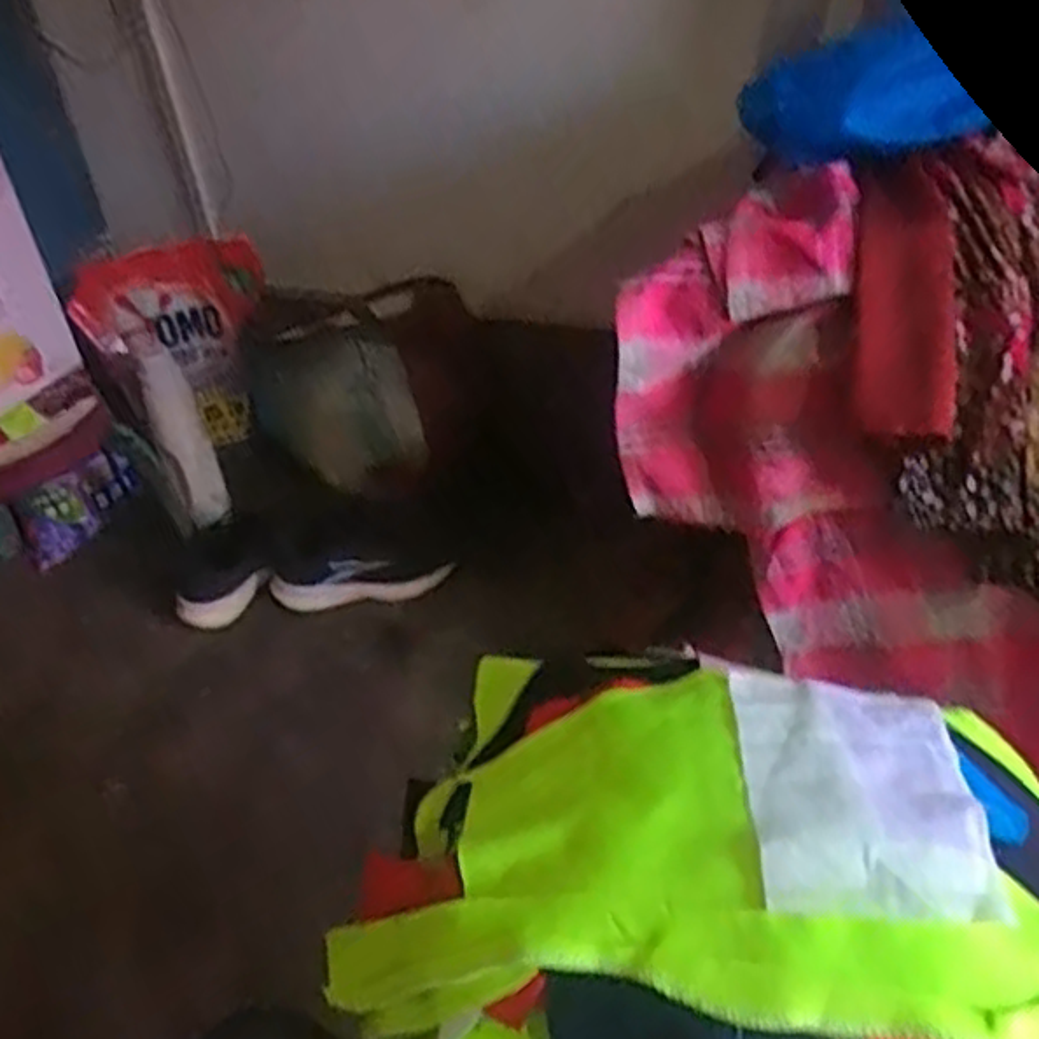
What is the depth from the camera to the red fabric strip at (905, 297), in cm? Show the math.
Edge pixels: (905, 158), (905, 438)
Actual span parallel to the image plane ≈ 20.0 cm
Apparent span = 438 - 158 = 280 px
Focal length ≈ 1010 px
Depth = focal length × actual span / apparent span = 1010 × 20.0 / 280 = 72.1 cm
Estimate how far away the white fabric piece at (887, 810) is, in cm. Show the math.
Edge pixels: (728, 668), (1011, 920)
Actual span parallel to the image plane ≈ 17.9 cm
Apparent span = √((1011 - 728)² + (920 - 668)²) = 379 px
Depth = focal length × actual span / apparent span = 1010 × 17.9 / 379 = 47.7 cm
